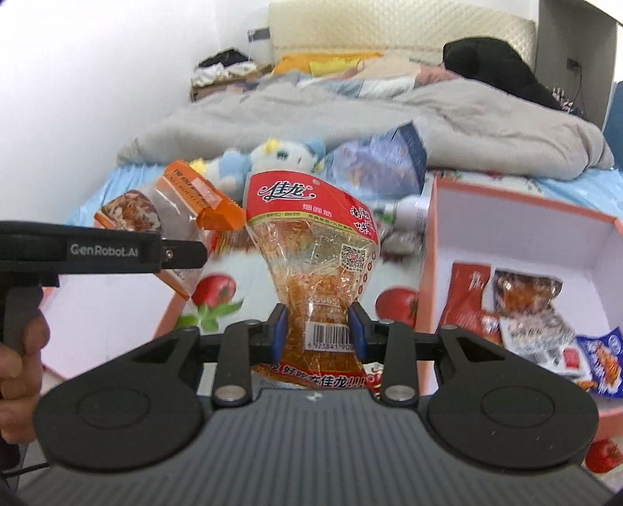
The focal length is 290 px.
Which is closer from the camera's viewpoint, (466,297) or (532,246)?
(466,297)

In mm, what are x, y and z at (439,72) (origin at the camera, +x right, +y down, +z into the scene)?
(459, -627, 875)

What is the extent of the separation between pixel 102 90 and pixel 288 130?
107.2 centimetres

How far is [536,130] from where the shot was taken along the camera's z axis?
58.1cm

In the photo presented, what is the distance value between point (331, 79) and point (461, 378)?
1.193 meters

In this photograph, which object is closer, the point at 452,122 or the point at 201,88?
the point at 452,122

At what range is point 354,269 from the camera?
15.6 cm

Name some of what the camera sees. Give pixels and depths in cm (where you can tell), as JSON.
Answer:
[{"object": "open box", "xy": [522, 233], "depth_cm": 35.5}, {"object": "red-topped clear bag", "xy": [317, 249]}]

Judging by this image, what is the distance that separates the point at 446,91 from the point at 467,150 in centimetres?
31.1

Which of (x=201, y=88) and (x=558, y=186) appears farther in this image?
(x=201, y=88)

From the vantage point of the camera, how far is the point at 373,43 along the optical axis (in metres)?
1.515

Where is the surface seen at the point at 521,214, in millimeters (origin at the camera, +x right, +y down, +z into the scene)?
(294, -38, 338)

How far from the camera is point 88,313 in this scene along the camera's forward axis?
1.183ft

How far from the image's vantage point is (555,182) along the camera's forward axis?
526mm

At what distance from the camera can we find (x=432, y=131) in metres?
0.573

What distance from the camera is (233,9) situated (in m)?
1.576

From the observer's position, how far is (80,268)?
0.290ft

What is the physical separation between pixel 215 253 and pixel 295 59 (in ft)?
5.182
